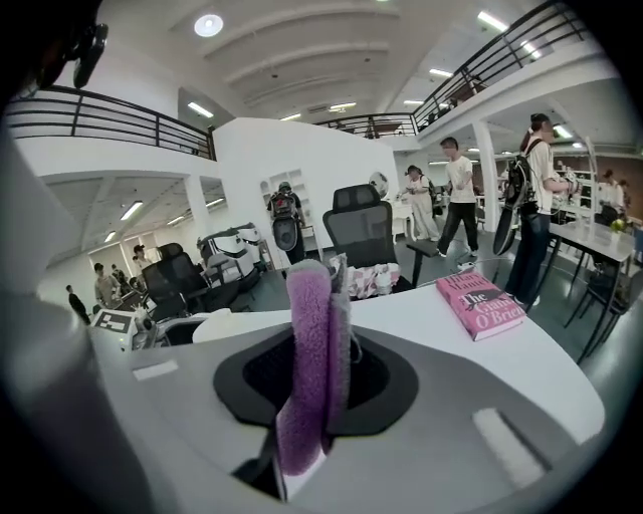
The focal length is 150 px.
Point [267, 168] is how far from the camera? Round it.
roughly 289 centimeters
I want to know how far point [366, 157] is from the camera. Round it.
roughly 279 centimeters
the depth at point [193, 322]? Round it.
roughly 21 centimeters
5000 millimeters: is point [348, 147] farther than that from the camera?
no
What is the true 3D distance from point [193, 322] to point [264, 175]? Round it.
roughly 338 centimeters
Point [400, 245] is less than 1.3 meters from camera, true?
no
